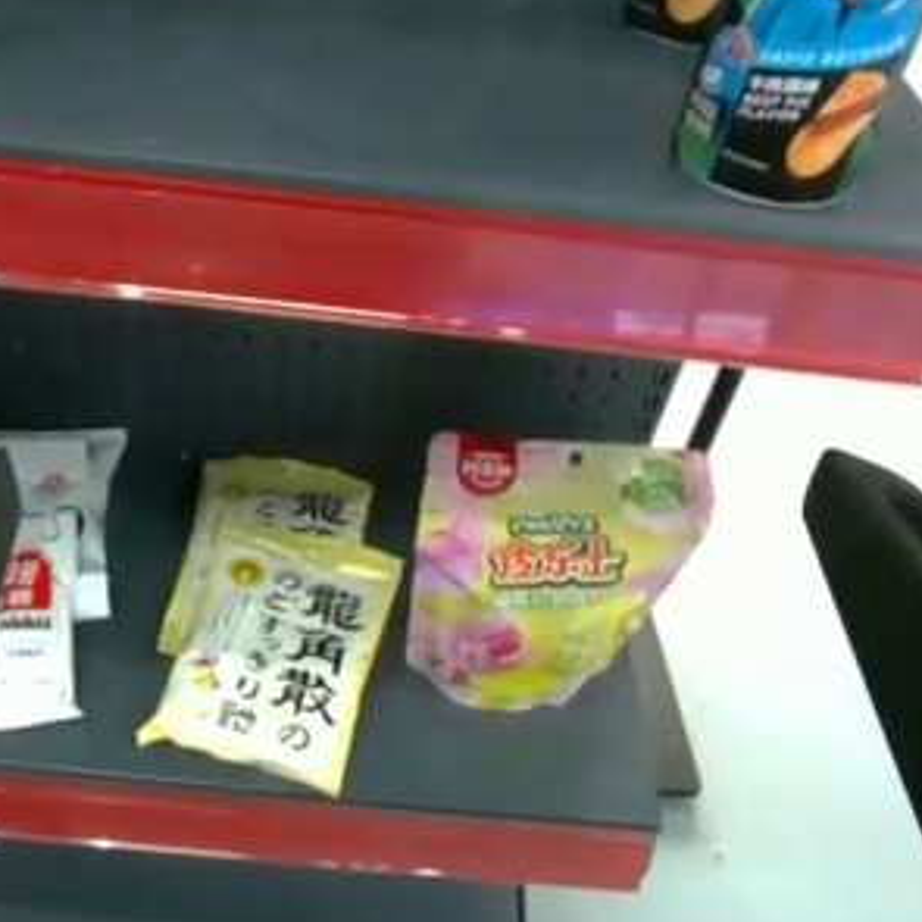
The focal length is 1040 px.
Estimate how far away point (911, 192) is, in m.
0.367
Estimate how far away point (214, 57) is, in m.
0.407
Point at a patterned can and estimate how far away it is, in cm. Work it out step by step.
Location: (807, 57)
Opposite edges: (727, 28), (885, 96)
Size in pixels = sqrt((885 - 727)^2 + (96 - 28)^2) = 172 px
Actual size ≈ 5.4 cm
Distance from the camera = focal length * actual size / size in pixels = 1040 * 5.4 / 172 = 32.7 cm
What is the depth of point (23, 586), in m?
0.697
